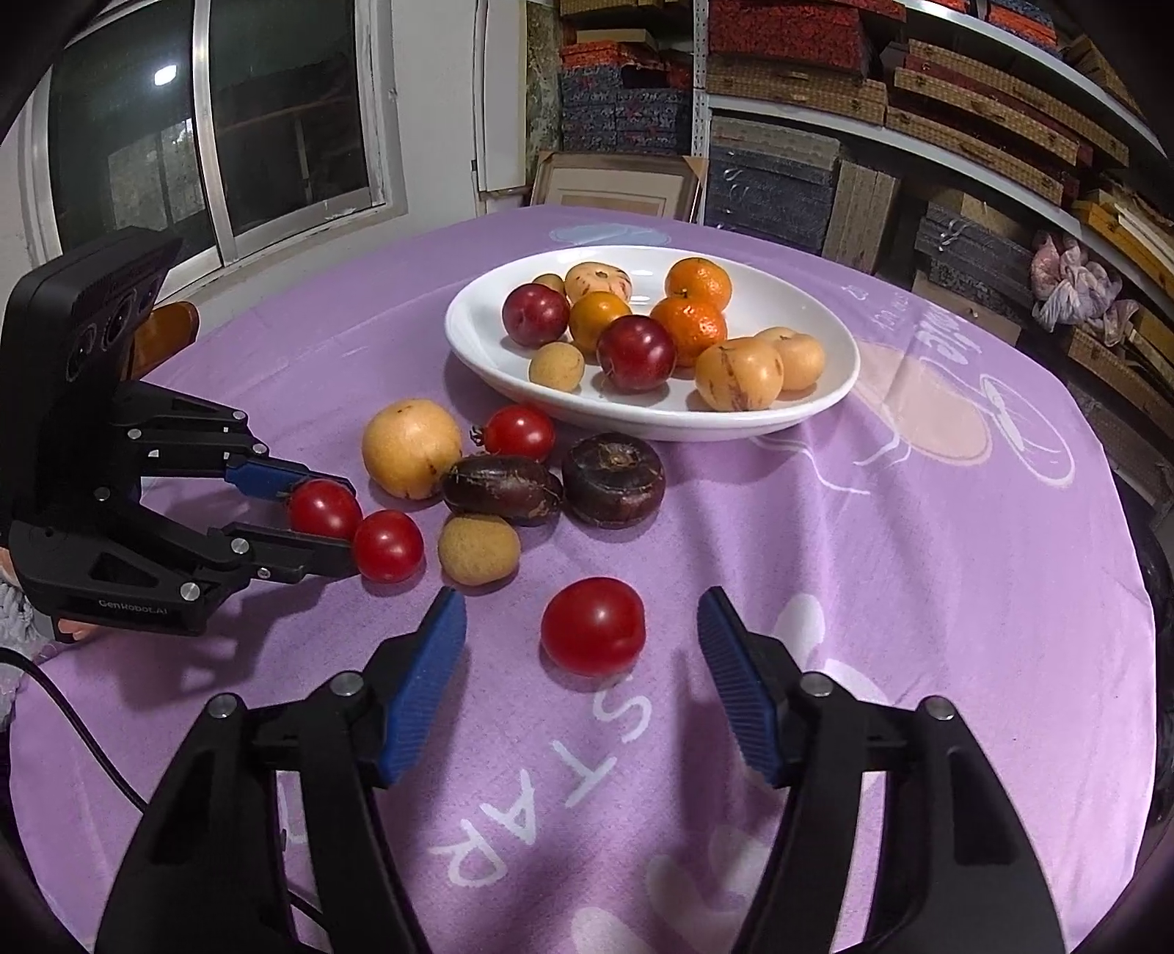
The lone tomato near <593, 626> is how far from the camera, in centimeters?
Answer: ~12.3 cm
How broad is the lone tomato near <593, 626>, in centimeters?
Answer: ~3.1 cm
